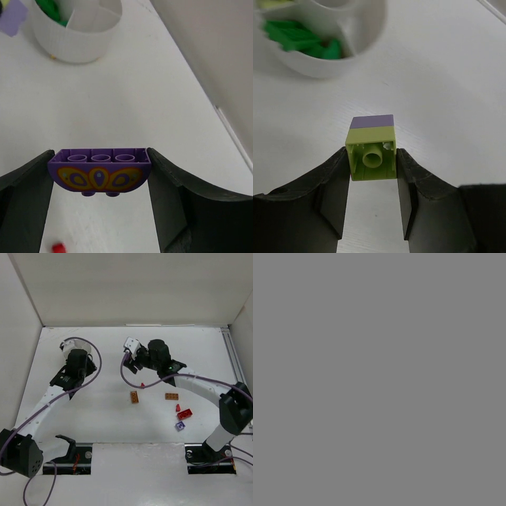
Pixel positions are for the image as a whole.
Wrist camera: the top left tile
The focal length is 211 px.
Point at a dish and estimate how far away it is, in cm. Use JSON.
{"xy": [76, 43], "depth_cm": 32.8}
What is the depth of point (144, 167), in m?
0.123
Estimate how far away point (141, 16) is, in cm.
50.7
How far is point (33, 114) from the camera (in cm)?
34.0
